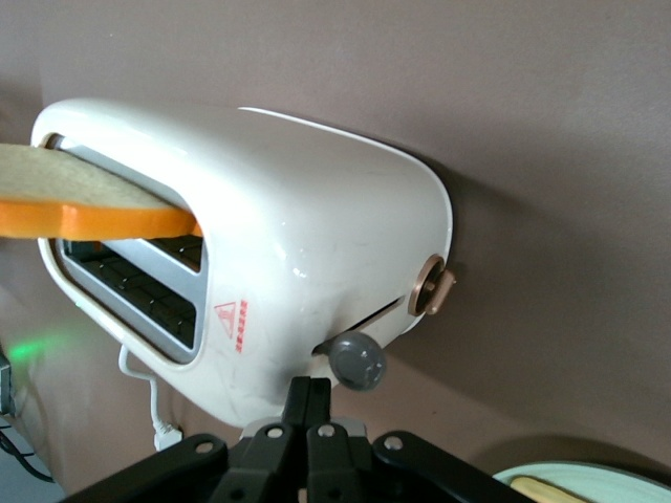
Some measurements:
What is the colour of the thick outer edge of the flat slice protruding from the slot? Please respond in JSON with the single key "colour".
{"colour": "orange"}
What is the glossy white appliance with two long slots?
A toaster
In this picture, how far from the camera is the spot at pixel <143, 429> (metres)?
It's roughly 0.582 meters from the lens.
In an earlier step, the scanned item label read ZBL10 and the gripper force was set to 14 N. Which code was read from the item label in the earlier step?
ZBL10
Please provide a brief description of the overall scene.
A white toaster with a grey round lever knob and a copper-coloured dial is on a brownish surface, with a bread-like slice partly inserted in one of its slots. A black gripper is visible at the bottom edge, and part of a pale green dish appears in the lower right corner. A white cord and plug, together with a green glow, can be seen towards the left.
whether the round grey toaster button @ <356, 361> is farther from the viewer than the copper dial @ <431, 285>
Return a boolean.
false
